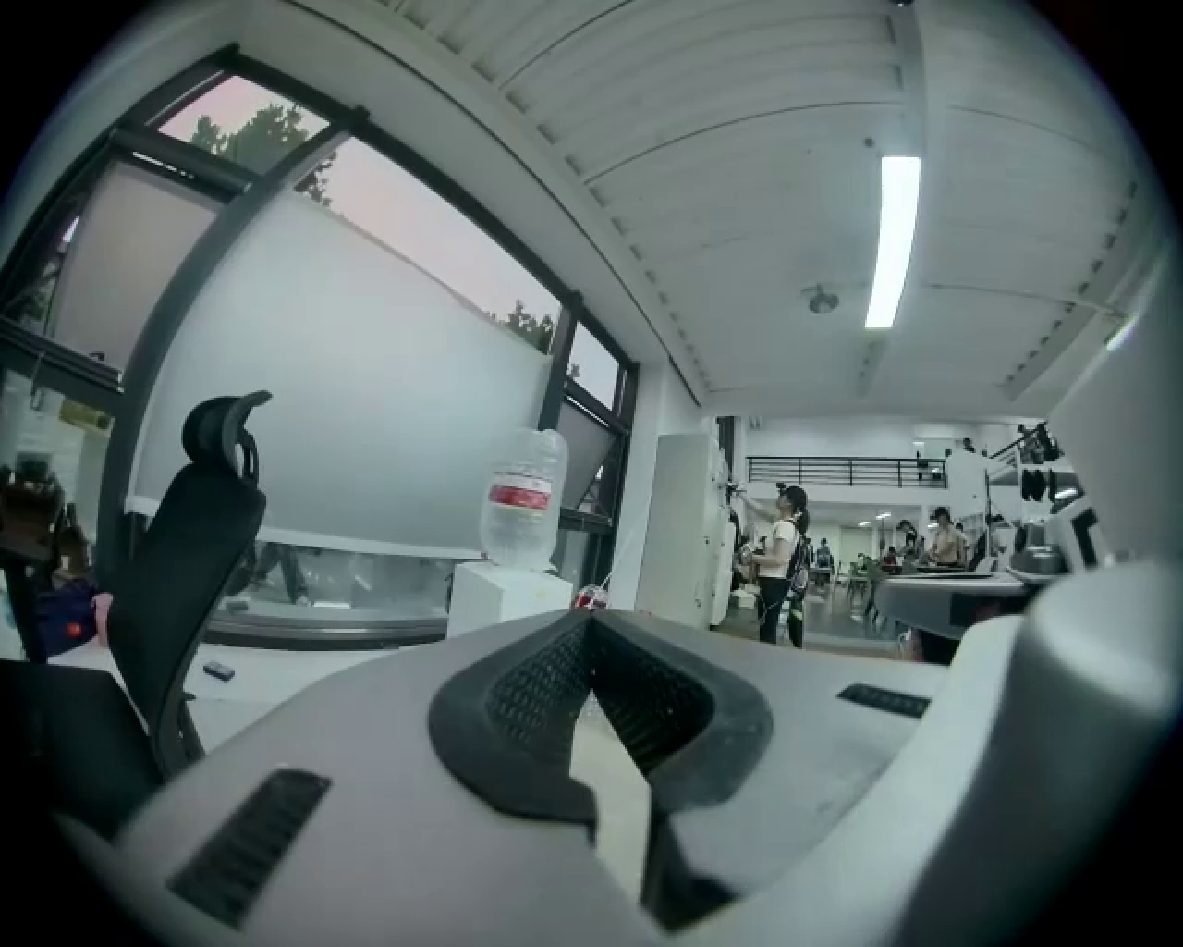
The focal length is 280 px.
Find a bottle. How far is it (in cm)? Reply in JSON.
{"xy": [520, 518], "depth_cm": 82.3}
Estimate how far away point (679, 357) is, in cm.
249.4
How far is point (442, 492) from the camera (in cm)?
115.4
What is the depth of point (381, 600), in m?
0.947
